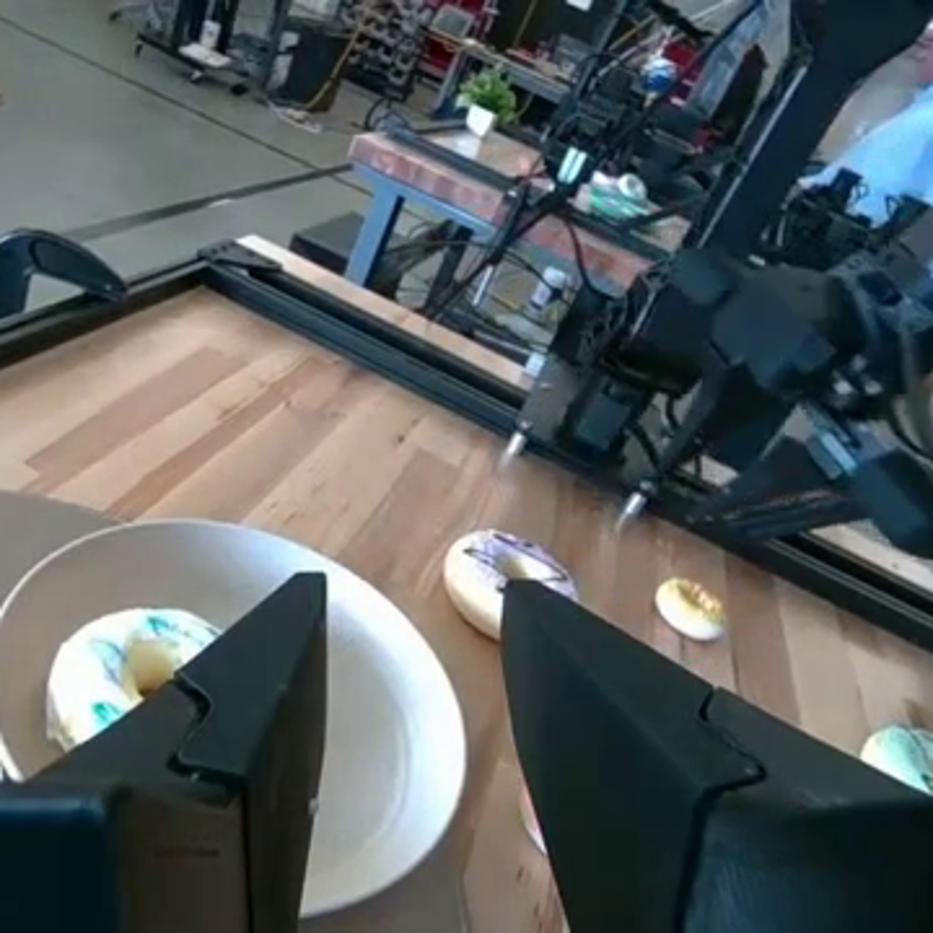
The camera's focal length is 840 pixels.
(1) Horizontal alignment with the white donut at x=123, y=656 requires moving which way, left or right?
A. right B. left
Solution: B
(2) How far away from the fingertips is the small white plate at x=203, y=568?
A. 32.0 centimetres B. 6.6 centimetres C. 14.6 centimetres
Solution: A
(3) Give me the fingertip distance to the white-frosted donut at x=491, y=558.
A. 58.9 centimetres B. 41.0 centimetres C. 84.7 centimetres
Solution: B
(4) How far do you have to raise or lower the gripper, in its own frame, to point straight at the white donut at x=123, y=656?
A. up 12.2 centimetres B. down 12.2 centimetres
Solution: B
(5) what depth is the white donut at x=123, y=656 at
A. 32.6 centimetres B. 59.7 centimetres
Solution: A
